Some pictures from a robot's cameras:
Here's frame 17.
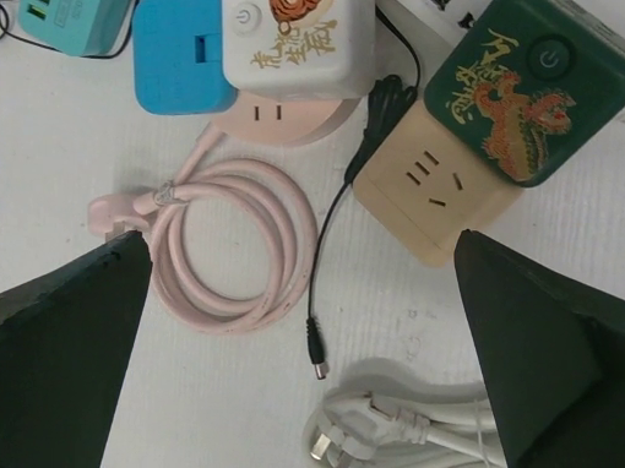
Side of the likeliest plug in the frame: left.
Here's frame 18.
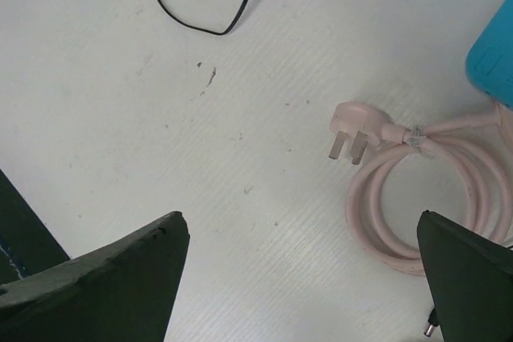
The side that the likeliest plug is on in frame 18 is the right.
